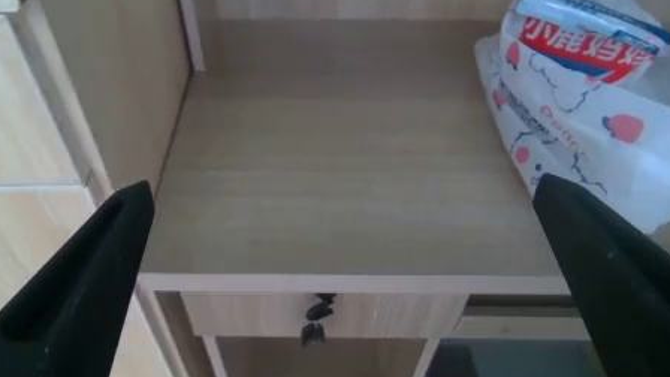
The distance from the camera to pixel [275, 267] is 41.1 centimetres.
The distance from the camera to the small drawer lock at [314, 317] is 44.1 centimetres.
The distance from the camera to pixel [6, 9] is 23.6 centimetres.
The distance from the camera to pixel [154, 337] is 47.3 centimetres.
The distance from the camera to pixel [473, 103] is 57.9 centimetres.
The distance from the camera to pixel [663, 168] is 38.3 centimetres.
